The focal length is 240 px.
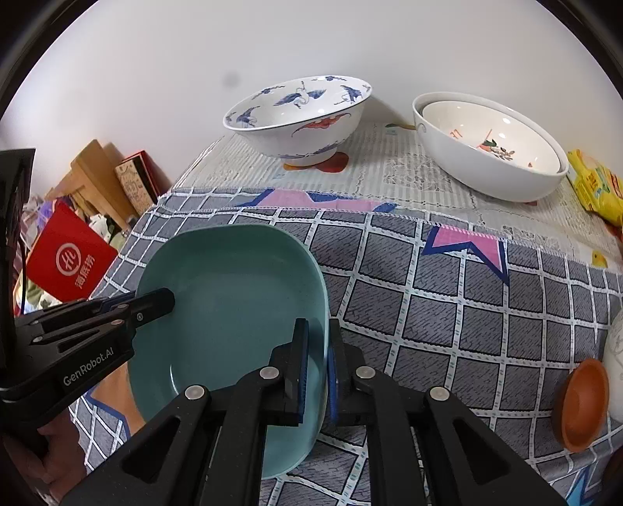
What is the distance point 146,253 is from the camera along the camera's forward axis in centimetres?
24.1

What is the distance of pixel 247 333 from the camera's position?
136 millimetres

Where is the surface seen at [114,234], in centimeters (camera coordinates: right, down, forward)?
(-82.5, -12.5, 71.5)

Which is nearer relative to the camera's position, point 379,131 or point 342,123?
point 342,123

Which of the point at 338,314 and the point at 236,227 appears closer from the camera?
the point at 236,227

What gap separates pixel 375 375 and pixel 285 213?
174 millimetres

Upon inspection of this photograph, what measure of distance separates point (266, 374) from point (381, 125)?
1.180ft

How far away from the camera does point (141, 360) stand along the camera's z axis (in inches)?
4.98

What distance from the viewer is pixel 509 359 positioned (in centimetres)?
12.1

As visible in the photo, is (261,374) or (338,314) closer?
(261,374)

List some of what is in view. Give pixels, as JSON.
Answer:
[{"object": "small brown saucer", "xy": [582, 405]}]

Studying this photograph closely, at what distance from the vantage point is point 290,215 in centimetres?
21.4

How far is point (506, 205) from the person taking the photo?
0.19m

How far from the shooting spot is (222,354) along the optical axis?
134 mm

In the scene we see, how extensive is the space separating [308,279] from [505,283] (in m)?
0.16

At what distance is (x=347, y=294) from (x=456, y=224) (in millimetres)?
113

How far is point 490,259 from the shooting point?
16.2 cm

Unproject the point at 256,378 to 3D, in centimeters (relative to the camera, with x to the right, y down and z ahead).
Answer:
(-2.0, 3.7, 7.0)
